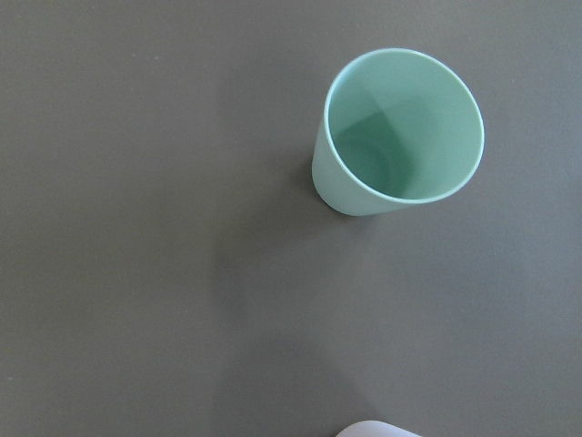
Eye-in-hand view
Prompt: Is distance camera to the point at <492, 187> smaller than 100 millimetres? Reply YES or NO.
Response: NO

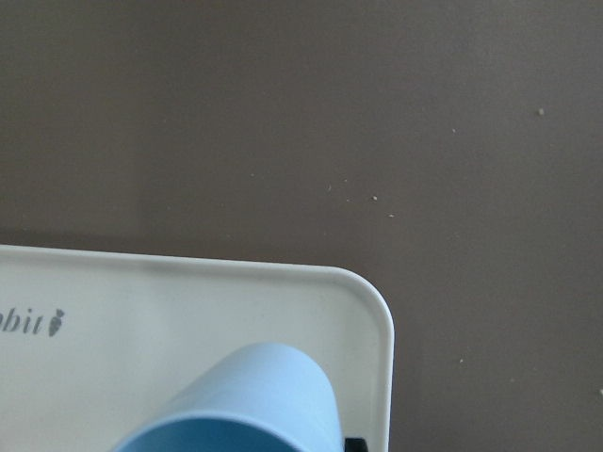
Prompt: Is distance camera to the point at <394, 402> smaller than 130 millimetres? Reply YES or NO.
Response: NO

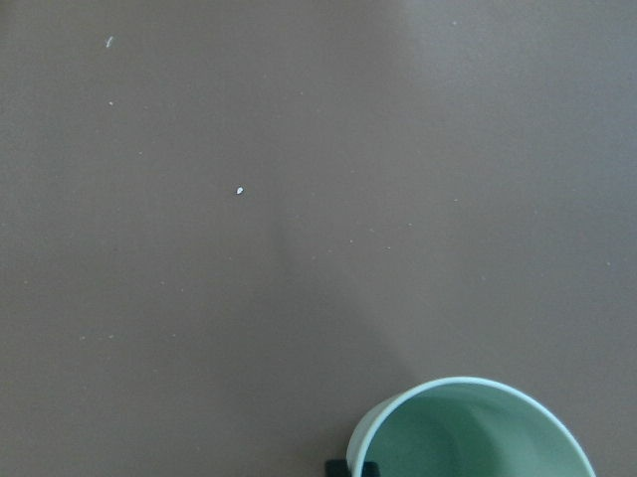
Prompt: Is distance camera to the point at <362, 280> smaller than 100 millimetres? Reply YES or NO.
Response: NO

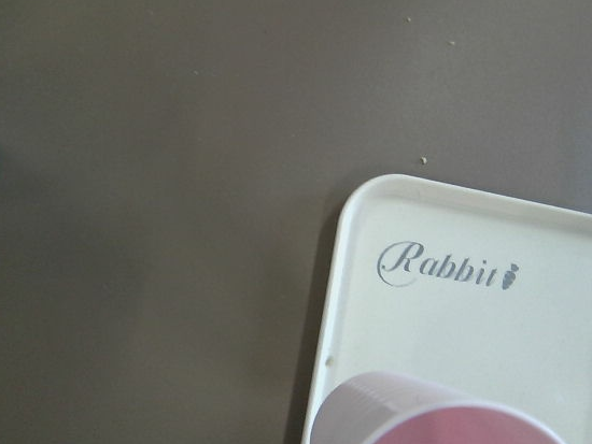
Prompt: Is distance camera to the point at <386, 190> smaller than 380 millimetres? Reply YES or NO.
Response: YES

